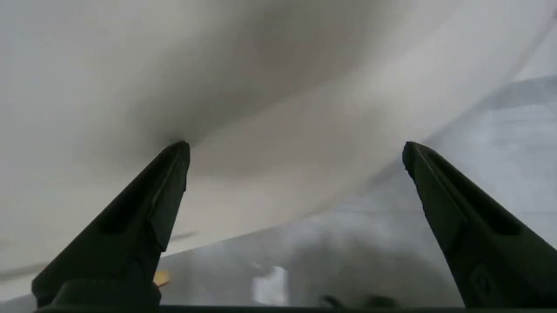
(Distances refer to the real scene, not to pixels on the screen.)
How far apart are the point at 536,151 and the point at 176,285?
3.104ft

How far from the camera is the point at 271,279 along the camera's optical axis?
2.619ft

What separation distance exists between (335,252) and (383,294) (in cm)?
13.8

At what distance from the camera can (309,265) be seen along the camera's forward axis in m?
0.74

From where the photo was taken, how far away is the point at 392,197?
65.6cm

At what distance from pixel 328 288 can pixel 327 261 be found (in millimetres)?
66

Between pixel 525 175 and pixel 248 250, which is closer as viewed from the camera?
pixel 525 175

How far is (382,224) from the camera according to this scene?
0.66 meters

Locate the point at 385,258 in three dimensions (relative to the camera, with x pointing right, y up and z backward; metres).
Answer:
(0.251, -0.237, -0.652)

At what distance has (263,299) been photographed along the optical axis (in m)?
0.80

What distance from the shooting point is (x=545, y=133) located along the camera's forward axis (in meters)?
0.53

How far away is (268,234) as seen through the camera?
0.81m

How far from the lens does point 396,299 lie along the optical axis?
63.2cm

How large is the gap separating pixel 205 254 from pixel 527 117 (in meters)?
0.90

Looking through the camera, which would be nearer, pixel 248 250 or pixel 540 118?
pixel 540 118

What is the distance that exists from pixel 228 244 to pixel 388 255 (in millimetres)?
466

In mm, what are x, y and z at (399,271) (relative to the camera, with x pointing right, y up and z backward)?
(275, -260, -635)

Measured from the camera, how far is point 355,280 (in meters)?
0.68

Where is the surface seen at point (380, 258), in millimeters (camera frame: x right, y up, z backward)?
(241, -239, -657)

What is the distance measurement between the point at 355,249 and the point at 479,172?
0.32m
